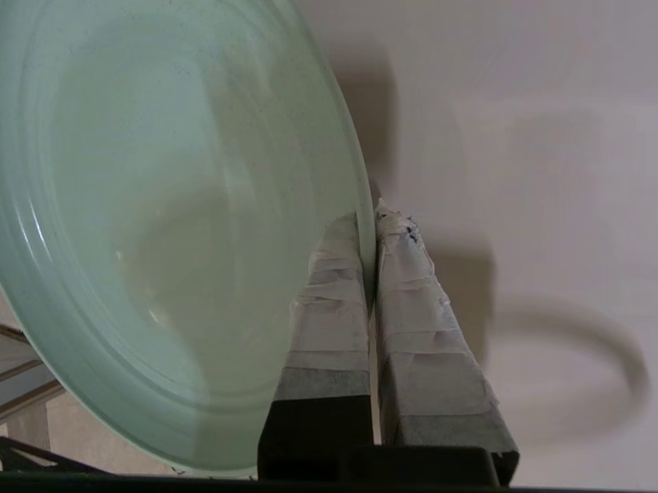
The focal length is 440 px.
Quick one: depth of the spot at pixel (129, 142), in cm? approx. 20.2 centimeters
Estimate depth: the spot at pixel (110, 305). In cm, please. approx. 22.1 centimeters
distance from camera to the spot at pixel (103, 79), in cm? approx. 19.1 centimeters
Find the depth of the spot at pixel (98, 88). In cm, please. approx. 19.4 centimeters
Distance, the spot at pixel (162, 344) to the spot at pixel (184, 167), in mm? approx. 87 millimeters
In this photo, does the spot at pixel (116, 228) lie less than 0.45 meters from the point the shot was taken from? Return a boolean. true
